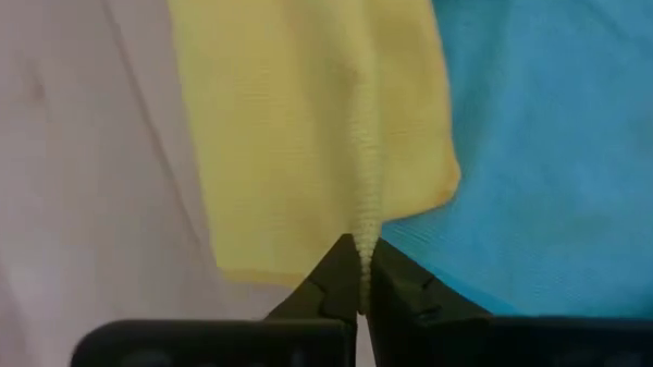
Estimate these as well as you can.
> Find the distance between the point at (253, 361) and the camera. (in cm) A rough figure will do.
4 cm
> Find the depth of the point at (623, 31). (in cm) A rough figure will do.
16 cm
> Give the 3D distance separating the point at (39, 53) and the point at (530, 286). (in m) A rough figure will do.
0.25 m
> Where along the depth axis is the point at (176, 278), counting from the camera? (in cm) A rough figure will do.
17 cm
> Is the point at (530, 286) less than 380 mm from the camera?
yep
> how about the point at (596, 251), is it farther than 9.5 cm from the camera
yep
